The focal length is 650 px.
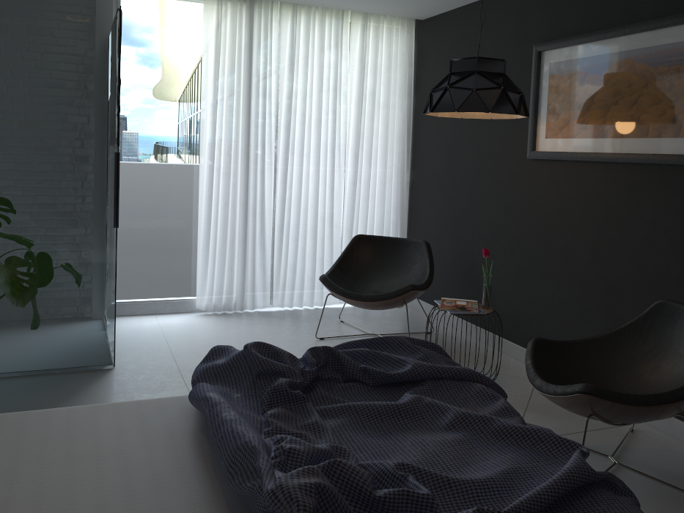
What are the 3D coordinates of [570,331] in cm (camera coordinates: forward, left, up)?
(390, -135, -44)

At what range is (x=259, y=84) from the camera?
5025 mm

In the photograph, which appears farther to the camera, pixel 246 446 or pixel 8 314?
pixel 8 314

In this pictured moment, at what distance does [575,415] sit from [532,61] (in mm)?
2141

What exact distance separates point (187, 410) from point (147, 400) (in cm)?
17

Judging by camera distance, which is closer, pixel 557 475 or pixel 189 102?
pixel 557 475

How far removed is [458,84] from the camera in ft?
11.5

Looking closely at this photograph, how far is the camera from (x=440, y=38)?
5.14 metres

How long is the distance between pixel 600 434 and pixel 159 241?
3394 mm

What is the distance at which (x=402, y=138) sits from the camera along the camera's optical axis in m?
5.53

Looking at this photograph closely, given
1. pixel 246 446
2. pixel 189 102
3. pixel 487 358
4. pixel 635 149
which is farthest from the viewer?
pixel 189 102

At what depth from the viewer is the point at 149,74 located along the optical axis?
4.83 meters

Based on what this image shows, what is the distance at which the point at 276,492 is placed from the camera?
1282 millimetres

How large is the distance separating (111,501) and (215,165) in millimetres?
3669

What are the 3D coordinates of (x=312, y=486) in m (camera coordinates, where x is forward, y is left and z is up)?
(1.29, 0.06, -0.44)

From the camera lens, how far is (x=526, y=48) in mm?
4158

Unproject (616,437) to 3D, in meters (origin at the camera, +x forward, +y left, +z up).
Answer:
(3.25, -1.34, -0.87)

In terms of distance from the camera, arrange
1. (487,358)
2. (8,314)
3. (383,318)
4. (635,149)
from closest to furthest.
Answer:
(635,149), (8,314), (487,358), (383,318)

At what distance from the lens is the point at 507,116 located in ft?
12.7

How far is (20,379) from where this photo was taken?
3630mm

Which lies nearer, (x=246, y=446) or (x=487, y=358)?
(x=246, y=446)

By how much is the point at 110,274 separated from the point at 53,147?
79 cm

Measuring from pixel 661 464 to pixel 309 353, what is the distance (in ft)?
5.90
